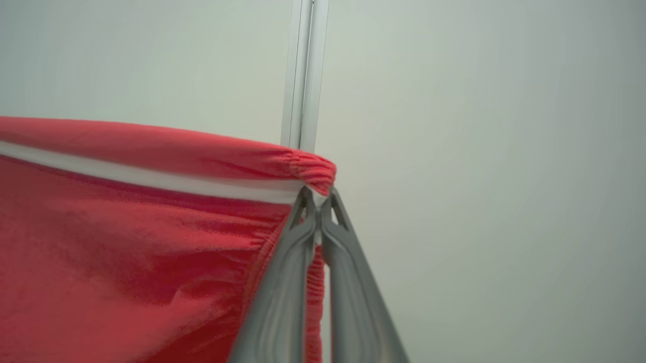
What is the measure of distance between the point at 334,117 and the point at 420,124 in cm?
16.3

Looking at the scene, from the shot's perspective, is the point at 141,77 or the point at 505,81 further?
the point at 141,77

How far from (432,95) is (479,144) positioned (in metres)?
0.124

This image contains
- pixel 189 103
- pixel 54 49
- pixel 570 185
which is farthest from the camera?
pixel 54 49

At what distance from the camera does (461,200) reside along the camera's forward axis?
1.460 ft

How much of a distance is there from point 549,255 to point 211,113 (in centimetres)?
71.0

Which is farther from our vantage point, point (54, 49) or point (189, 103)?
point (54, 49)

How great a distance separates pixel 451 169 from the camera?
0.450m

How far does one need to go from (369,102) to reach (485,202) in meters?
0.281

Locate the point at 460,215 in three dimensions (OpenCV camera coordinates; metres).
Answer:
(0.253, 0.067, 0.444)

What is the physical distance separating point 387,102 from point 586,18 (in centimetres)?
36.2

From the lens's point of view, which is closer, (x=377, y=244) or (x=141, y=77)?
(x=377, y=244)

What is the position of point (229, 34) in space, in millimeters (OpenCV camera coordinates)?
(-201, -317, 536)

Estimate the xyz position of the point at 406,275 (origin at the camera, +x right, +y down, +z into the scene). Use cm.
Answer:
(15.9, 18.2, 46.0)

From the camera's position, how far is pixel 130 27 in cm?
57.7

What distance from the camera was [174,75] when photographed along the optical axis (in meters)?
0.559

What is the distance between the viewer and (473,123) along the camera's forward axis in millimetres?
442

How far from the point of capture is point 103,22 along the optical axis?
0.589m

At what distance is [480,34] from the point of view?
1.428 feet

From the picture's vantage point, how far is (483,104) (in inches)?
17.22

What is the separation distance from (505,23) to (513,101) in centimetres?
14.0

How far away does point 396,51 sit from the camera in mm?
467

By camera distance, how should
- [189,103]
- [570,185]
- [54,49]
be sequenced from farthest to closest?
[54,49], [189,103], [570,185]
